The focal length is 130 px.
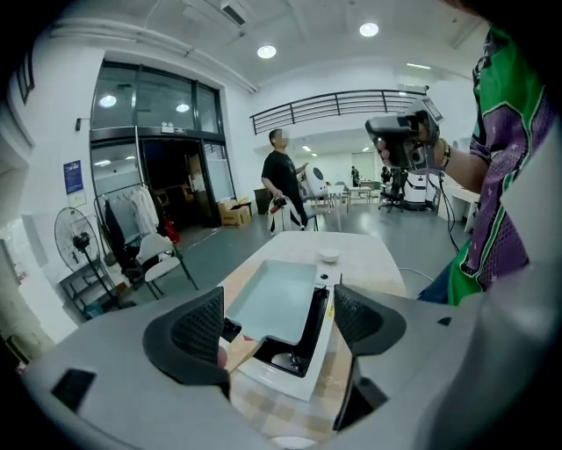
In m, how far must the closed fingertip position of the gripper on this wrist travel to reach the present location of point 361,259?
0.596

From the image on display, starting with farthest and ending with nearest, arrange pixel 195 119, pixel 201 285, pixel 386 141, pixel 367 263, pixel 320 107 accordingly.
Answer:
1. pixel 320 107
2. pixel 195 119
3. pixel 201 285
4. pixel 367 263
5. pixel 386 141

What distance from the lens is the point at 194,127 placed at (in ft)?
10.259

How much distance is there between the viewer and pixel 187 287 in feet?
5.324

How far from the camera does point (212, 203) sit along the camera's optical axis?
389.9cm

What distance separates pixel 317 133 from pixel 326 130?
1.105ft

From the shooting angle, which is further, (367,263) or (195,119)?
(195,119)

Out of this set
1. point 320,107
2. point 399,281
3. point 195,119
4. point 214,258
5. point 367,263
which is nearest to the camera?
point 399,281

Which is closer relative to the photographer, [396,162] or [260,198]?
[396,162]

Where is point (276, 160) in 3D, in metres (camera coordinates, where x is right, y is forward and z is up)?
(-0.067, 1.608, 0.821)

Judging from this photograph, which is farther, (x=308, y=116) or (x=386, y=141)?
(x=308, y=116)

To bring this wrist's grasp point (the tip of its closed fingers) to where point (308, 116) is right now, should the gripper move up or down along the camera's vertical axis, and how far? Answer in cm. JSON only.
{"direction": "up", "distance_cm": 415.2}

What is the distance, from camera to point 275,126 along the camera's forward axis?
188.90 inches

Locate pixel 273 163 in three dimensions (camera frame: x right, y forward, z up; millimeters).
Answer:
(-101, 1607, 770)

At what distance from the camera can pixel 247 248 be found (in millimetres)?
2636

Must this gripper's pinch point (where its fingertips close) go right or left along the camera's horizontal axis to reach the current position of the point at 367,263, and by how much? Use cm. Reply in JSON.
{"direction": "right", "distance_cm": 38.5}

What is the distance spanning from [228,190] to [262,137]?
280.5 centimetres

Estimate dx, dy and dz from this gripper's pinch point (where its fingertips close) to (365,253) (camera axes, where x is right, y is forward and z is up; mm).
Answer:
(418, 486, -96)

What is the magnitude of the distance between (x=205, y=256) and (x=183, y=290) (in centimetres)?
96.8

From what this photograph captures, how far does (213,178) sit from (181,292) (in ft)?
11.956

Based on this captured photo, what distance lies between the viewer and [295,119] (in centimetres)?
439.6

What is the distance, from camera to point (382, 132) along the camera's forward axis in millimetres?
173

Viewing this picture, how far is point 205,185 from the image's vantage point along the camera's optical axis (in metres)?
3.680

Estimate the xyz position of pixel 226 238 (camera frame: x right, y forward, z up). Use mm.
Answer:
(-1384, 3218, -373)

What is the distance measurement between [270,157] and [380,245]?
155.6 centimetres

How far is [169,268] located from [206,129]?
453.5 cm

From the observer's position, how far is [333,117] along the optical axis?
381.2 centimetres
